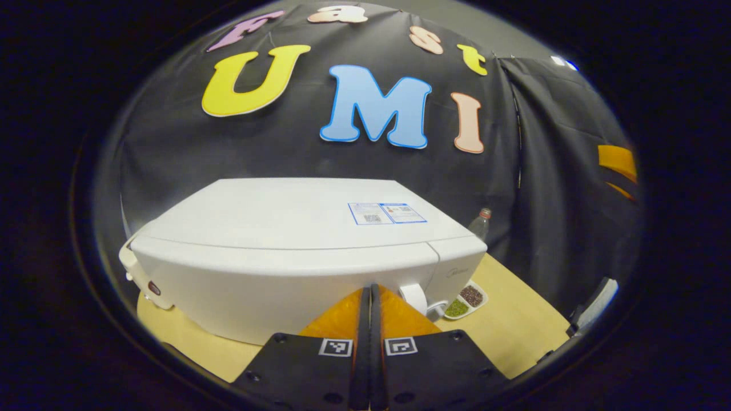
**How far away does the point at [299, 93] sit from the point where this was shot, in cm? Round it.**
40

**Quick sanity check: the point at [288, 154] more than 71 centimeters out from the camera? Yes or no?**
No

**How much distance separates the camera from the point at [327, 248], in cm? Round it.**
15

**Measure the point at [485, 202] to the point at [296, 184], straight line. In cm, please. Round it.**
77

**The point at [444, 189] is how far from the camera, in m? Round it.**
0.65

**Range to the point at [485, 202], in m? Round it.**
0.70

